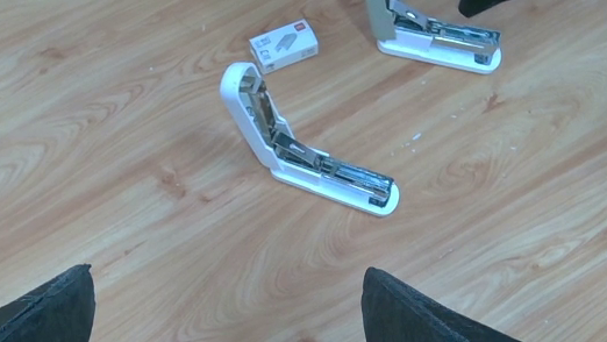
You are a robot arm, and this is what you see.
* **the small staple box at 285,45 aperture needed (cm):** 3.4
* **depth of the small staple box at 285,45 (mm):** 442
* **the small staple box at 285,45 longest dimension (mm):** 54
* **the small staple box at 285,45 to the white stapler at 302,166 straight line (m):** 0.123
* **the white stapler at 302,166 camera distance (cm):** 39.1
